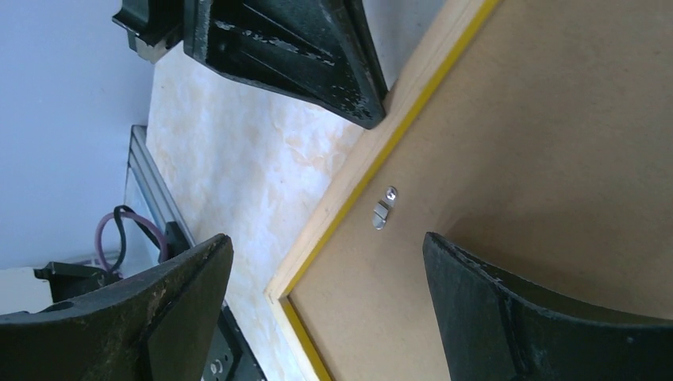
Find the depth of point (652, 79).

100 mm

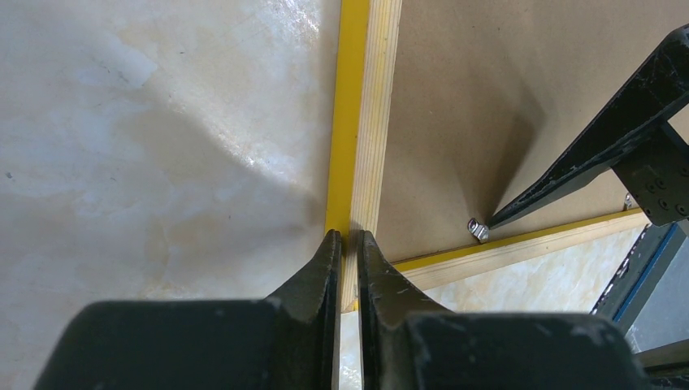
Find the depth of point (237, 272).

145 mm

